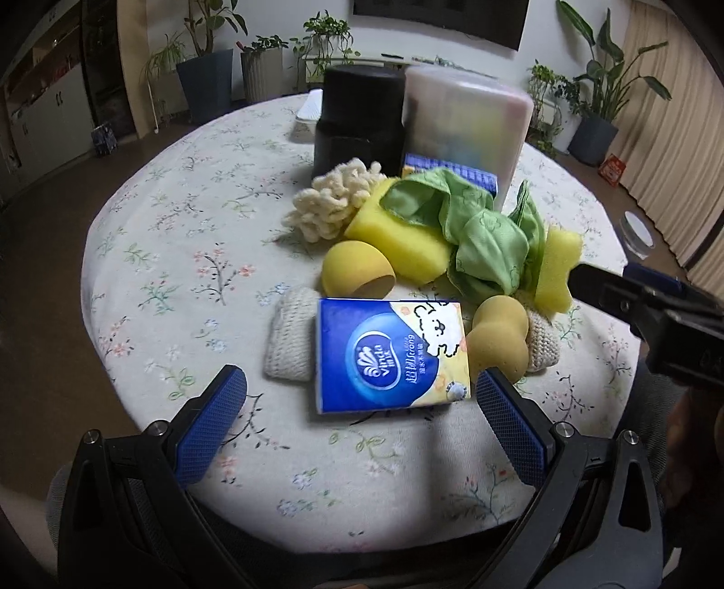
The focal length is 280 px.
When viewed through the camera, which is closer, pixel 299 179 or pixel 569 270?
pixel 569 270

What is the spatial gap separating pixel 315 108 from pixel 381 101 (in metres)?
0.239

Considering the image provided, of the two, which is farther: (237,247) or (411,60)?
(411,60)

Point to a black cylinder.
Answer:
[358,123]

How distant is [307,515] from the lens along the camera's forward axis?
0.097m

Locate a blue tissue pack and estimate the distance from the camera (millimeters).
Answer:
[392,356], 121 millimeters

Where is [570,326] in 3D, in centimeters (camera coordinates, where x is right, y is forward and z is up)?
(16.9, 17.6, -3.0)

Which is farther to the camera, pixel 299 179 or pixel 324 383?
pixel 299 179

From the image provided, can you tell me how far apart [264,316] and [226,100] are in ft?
6.935

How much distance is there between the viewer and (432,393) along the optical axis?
0.119m

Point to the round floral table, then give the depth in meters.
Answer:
(190,254), 0.191 meters

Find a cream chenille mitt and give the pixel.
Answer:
(331,204)

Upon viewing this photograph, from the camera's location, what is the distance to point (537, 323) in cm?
14.6

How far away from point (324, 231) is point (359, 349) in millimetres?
93

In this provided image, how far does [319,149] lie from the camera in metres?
0.221

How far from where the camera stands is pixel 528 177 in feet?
1.061

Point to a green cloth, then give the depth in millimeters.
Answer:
(480, 236), 158 millimeters

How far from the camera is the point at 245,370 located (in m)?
0.143

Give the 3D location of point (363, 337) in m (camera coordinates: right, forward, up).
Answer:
(0.002, 0.122, -0.021)

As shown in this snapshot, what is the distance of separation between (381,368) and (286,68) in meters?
2.185

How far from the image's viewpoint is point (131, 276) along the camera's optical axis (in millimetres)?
172

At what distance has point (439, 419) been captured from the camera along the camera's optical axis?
133 mm
